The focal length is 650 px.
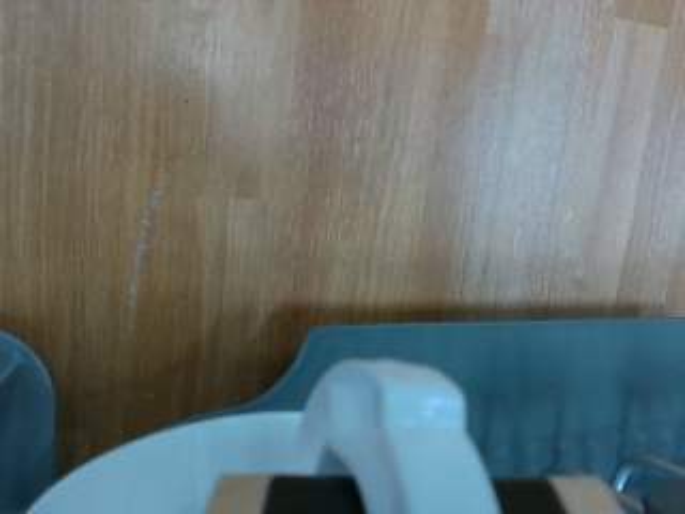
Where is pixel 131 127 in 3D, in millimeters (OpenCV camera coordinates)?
(-65, -38, 194)

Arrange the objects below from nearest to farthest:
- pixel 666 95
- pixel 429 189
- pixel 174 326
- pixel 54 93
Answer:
pixel 54 93 → pixel 174 326 → pixel 429 189 → pixel 666 95

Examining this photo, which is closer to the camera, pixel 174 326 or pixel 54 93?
pixel 54 93

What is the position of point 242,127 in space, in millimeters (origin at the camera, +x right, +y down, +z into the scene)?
(-35, -40, 205)

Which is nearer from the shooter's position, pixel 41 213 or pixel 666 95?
pixel 41 213

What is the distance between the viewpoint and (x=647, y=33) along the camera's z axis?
25.2 centimetres

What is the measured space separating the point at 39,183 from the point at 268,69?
75 mm

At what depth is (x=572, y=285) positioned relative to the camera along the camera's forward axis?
26.4 cm

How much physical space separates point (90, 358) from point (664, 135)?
229 mm

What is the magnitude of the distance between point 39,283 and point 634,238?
0.221m

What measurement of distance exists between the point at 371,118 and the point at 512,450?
0.428 ft

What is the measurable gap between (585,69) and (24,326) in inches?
8.29

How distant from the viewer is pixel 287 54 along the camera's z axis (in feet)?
0.675

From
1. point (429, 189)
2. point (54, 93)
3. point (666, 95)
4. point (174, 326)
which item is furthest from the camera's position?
point (666, 95)

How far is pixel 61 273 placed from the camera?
0.641ft

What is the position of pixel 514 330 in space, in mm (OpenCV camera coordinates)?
(57, 27, 233)

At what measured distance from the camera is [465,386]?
0.754ft

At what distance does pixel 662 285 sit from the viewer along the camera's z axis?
0.280 m

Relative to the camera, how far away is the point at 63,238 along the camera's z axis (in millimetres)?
194

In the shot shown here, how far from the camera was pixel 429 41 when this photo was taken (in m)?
0.221

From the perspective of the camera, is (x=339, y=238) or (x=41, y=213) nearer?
(x=41, y=213)

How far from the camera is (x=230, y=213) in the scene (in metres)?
0.209

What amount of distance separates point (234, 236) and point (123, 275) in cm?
3.6
